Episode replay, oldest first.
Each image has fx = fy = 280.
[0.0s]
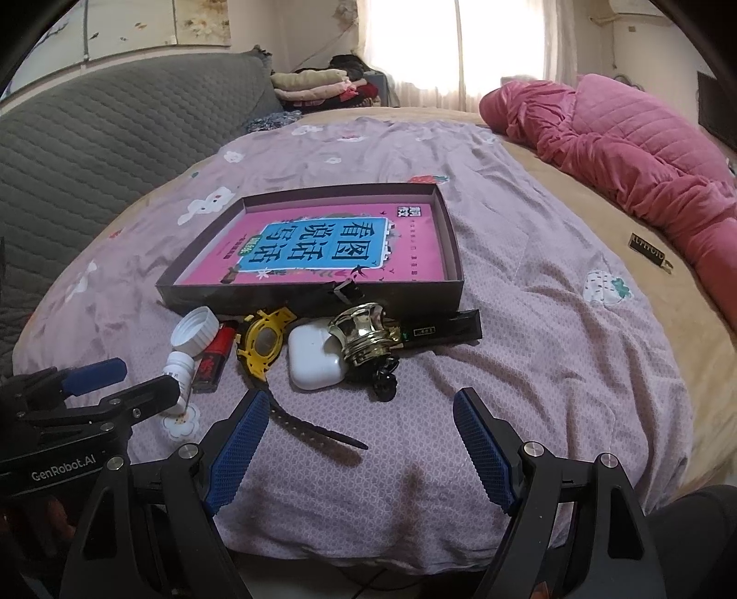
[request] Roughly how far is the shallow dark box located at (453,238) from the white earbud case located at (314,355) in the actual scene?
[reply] Around 6.4 in, point to point.
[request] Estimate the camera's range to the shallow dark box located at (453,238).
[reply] That's 9.9 in.
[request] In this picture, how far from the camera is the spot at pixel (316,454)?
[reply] About 6.1 in from the camera.
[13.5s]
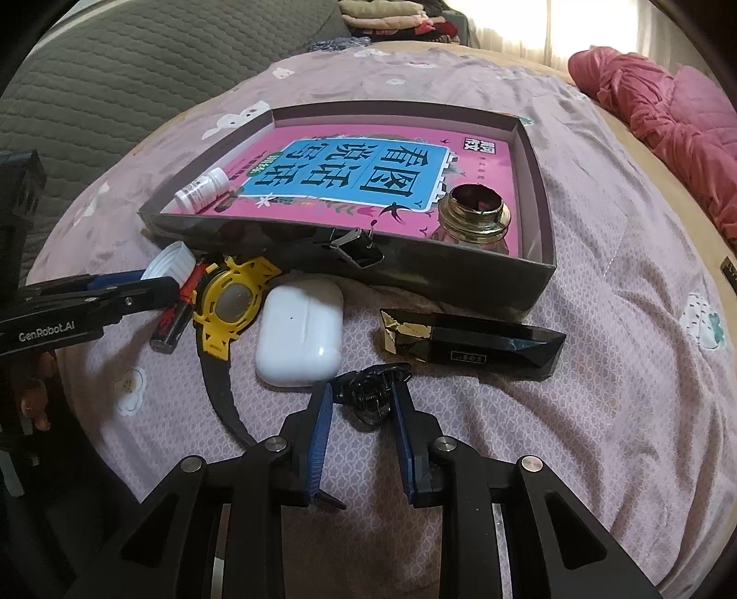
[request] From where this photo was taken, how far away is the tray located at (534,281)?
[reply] It's about 4.1 in away.
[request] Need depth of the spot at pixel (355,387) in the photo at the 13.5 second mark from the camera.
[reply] 4.5 in, roughly.
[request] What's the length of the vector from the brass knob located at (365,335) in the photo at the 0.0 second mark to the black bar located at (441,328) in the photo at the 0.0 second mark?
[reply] About 2.3 in.
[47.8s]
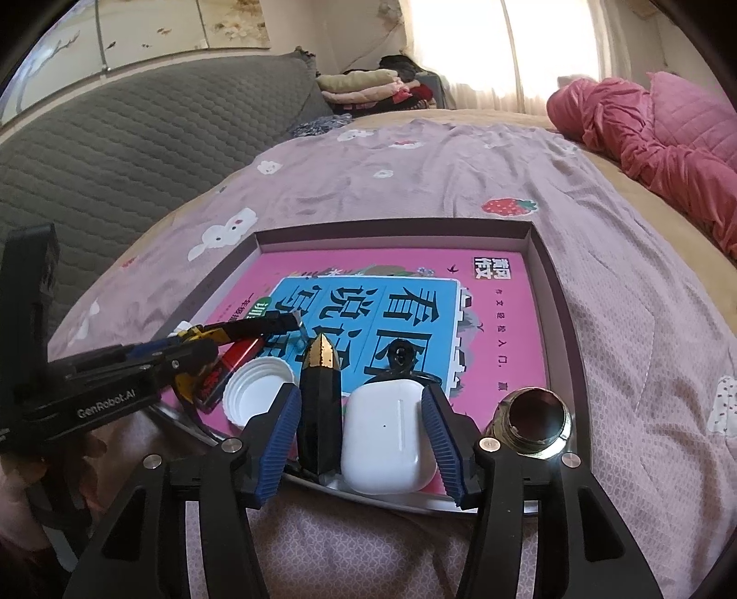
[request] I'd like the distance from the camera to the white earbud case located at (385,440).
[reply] It's 4.5 in away.
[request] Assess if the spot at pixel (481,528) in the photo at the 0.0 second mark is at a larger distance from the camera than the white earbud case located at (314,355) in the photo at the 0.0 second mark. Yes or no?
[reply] no
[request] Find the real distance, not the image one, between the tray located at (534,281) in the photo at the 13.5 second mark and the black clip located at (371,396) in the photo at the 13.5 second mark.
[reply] About 3.3 in, straight-line.
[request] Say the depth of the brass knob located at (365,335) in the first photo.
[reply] Estimated at 7.1 in.
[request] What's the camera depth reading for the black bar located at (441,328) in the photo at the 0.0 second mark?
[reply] Roughly 8.0 in from the viewpoint.
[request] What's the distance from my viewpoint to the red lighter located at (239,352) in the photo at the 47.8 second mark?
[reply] The red lighter located at (239,352) in the photo at the 47.8 second mark sits about 7.6 in away.
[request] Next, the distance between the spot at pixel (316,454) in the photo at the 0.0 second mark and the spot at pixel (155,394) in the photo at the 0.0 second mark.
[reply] ~4.0 in
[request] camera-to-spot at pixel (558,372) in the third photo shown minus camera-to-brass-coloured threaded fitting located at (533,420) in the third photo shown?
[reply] 1.4 in more distance.
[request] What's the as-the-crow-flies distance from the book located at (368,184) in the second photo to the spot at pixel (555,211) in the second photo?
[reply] It comes to 5.6 in.
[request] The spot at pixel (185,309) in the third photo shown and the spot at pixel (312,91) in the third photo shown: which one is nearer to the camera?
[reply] The spot at pixel (185,309) in the third photo shown is nearer the lens.
